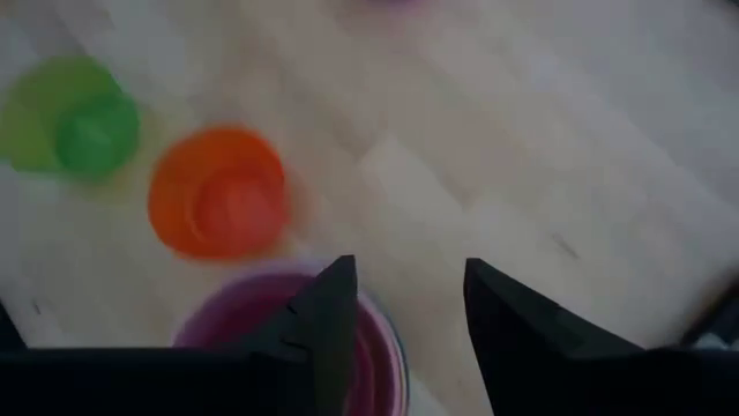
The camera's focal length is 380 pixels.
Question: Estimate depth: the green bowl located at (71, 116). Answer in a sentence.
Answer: As far as I can tell, the green bowl located at (71, 116) is 38.1 cm from the camera.

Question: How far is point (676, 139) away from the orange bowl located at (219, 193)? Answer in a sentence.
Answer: The actual distance between point (676, 139) and the orange bowl located at (219, 193) is close to 43.0 cm.

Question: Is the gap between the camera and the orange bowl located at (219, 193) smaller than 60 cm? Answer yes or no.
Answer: yes

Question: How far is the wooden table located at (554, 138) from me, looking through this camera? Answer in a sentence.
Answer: Looking through the camera, the wooden table located at (554, 138) is about 35.2 cm away.

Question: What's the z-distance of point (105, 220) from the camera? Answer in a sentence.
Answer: The distance between the lens and point (105, 220) is 35.6 cm.

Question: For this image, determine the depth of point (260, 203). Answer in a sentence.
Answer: Point (260, 203) has a depth from the camera of 34.9 cm.

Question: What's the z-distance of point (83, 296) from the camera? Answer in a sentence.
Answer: From the viewpoint of this photo, point (83, 296) is 34.1 cm away.

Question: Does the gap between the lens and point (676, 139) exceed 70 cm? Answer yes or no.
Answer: no

